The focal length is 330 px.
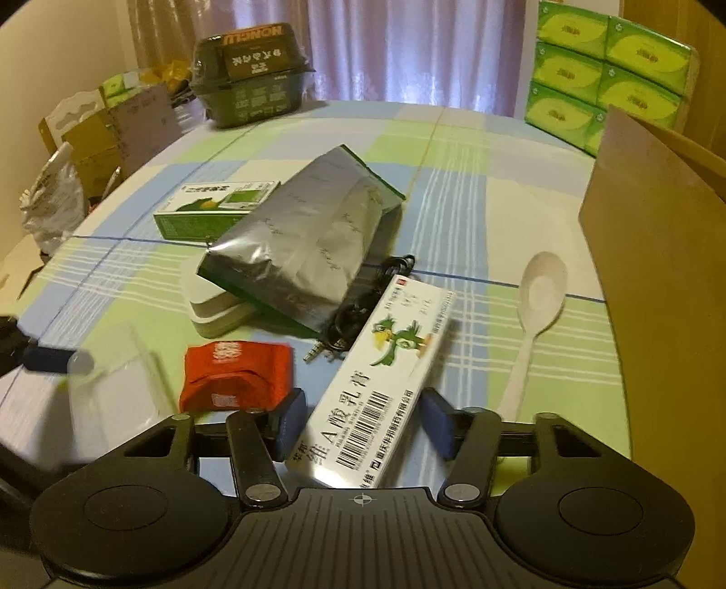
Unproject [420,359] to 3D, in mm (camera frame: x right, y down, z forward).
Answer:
(28, 22, 160)

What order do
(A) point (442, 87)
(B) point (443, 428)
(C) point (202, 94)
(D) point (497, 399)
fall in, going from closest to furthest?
(B) point (443, 428) < (D) point (497, 399) < (C) point (202, 94) < (A) point (442, 87)

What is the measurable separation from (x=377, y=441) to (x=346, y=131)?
1.428ft

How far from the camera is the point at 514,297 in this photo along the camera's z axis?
0.722 feet

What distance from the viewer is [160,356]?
19.6 centimetres

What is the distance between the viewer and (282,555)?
4.0 cm

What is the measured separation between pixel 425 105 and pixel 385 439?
1.940ft

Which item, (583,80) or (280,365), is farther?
(583,80)

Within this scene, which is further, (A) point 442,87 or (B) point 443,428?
(A) point 442,87

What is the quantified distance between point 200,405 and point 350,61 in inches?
56.34

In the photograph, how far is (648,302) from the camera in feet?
0.490

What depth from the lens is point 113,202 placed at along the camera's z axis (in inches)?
13.99

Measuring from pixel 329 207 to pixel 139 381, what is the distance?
0.167 m

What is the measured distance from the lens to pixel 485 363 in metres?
0.187

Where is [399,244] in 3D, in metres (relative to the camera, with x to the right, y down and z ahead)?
(0.030, -0.054, 0.259)

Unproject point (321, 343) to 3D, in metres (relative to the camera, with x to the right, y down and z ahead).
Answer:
(-0.023, 0.017, 0.197)

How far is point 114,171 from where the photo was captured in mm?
814

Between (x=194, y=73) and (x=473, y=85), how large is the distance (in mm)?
1139

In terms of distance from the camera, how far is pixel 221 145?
1.425 ft

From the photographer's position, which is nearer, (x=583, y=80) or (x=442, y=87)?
(x=583, y=80)

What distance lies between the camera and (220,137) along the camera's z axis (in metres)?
0.459

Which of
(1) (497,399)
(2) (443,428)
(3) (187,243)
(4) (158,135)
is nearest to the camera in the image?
(2) (443,428)

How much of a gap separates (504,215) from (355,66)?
1.260 m
